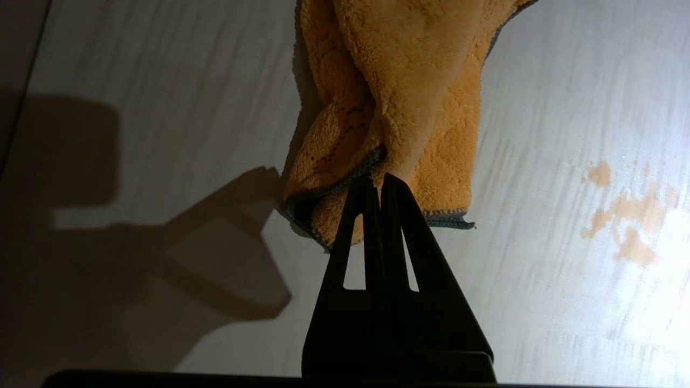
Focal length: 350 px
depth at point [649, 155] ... 312 mm
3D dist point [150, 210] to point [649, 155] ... 397 mm
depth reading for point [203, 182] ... 181 mm
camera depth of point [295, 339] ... 206 mm
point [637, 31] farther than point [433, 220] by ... 77 mm
